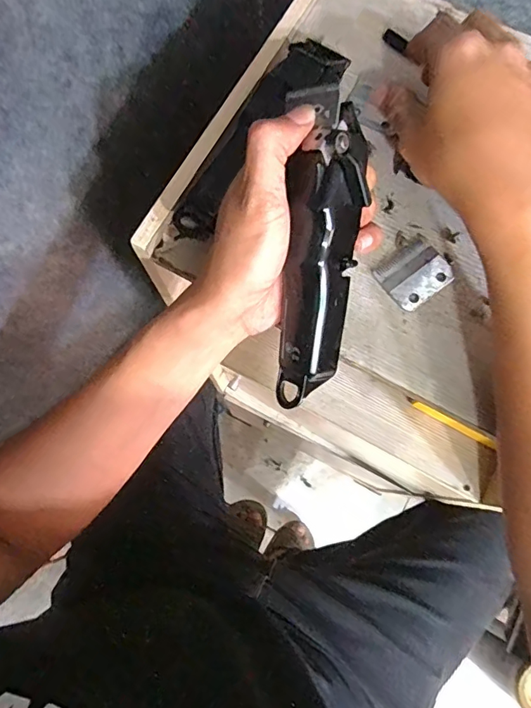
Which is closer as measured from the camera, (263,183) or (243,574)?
(263,183)

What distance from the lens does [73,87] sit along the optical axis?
0.41m

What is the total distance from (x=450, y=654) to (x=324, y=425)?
1.243 feet

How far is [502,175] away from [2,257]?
0.40 metres

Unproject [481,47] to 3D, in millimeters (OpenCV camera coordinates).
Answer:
(117, -167, 266)

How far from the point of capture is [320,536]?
114.9 centimetres

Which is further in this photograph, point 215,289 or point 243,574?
point 243,574

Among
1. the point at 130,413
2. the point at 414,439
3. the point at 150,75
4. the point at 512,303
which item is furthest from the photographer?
the point at 414,439

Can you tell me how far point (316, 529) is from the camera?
1.15 m

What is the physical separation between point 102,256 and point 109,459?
0.31 m

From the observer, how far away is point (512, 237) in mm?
247

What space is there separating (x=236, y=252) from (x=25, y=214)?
10.13 inches

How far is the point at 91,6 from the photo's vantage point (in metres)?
0.39

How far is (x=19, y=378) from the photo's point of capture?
53.7 cm

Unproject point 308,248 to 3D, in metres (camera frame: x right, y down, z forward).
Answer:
(0.025, -0.062, 0.286)

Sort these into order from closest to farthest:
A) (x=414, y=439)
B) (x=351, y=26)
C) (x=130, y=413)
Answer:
(x=130, y=413)
(x=351, y=26)
(x=414, y=439)

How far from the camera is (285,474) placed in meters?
1.18

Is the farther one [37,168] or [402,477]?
[402,477]

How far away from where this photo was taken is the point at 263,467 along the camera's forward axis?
1179 mm

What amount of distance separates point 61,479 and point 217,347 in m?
0.15

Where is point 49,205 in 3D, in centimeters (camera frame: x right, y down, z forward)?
(-19.9, -13.7, 45.0)

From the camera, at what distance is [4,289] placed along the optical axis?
1.477 ft

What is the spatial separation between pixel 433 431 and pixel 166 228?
40.5cm
